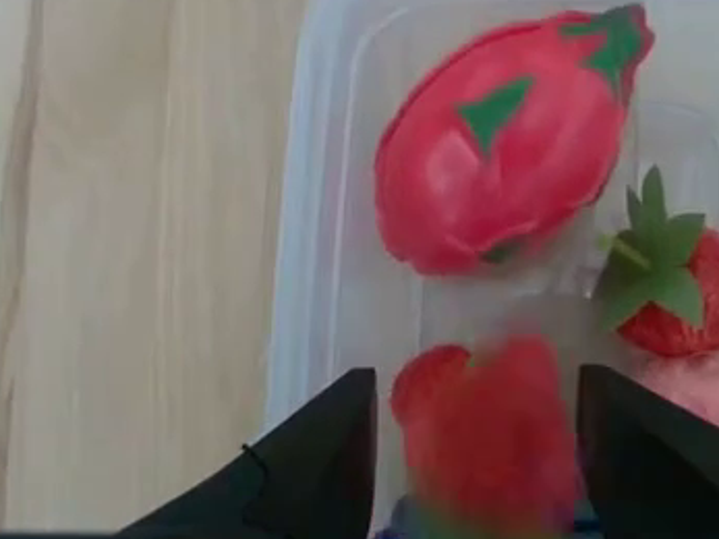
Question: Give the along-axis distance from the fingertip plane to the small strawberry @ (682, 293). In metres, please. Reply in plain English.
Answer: It's 0.037m.

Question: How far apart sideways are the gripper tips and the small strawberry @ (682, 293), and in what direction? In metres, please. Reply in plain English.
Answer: From here, 0.048m right.

